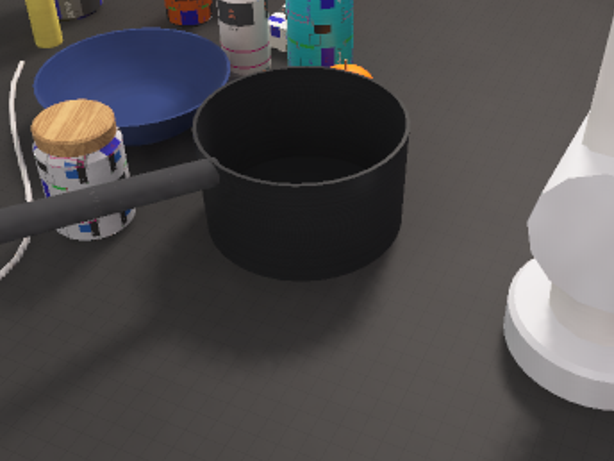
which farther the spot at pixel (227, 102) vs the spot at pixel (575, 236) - the spot at pixel (227, 102)
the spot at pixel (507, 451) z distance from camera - 558 millimetres
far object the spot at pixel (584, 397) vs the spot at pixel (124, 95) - the spot at pixel (124, 95)
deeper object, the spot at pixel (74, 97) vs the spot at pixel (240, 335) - the spot at pixel (74, 97)
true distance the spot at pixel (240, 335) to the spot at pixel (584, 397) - 243 millimetres
